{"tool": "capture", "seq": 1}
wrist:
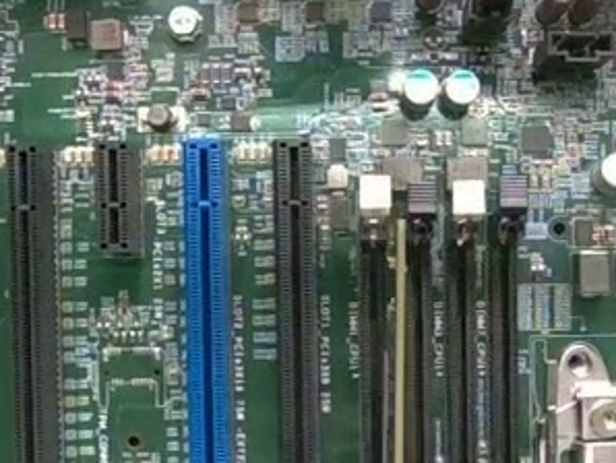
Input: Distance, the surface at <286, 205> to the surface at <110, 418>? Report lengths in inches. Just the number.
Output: 2.6
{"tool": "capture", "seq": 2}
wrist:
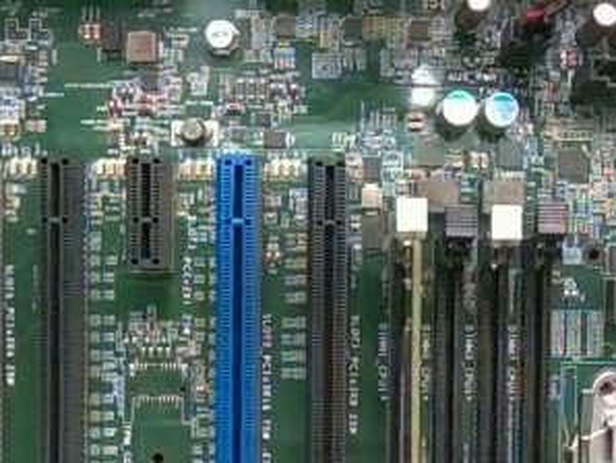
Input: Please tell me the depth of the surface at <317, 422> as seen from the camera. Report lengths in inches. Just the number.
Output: 7.3
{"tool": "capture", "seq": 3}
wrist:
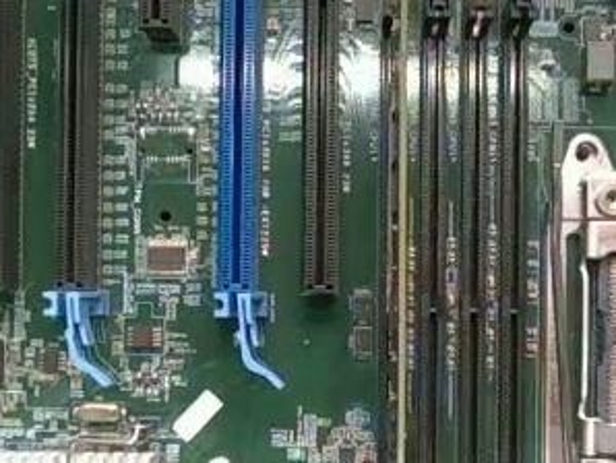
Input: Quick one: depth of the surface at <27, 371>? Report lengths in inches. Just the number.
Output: 8.3
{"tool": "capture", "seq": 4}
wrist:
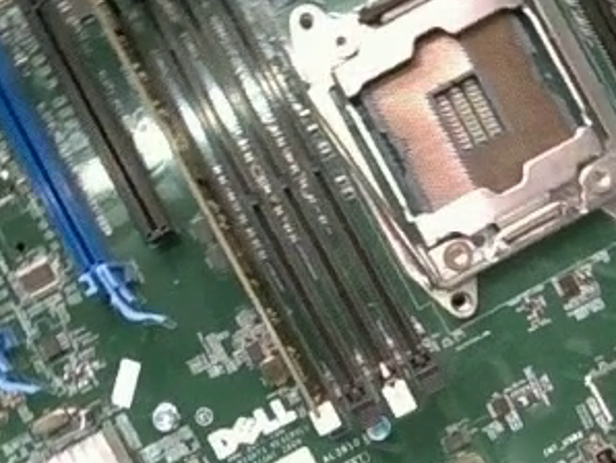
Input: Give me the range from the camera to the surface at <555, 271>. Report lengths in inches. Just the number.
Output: 9.3
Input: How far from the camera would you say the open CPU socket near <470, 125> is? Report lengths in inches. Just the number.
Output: 9.5
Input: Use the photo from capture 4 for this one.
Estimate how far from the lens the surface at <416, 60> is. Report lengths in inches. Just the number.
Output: 9.5
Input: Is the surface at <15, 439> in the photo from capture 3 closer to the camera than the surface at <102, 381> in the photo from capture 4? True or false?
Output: True.
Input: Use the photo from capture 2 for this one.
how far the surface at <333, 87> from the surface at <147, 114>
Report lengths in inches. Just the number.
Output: 1.7
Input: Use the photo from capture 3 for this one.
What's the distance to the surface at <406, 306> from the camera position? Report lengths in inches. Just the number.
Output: 8.0
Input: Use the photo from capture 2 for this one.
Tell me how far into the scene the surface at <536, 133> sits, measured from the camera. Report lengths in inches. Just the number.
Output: 7.6
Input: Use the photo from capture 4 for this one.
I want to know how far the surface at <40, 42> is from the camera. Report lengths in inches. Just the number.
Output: 9.7
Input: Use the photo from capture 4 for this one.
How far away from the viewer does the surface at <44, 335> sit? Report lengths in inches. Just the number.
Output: 9.7
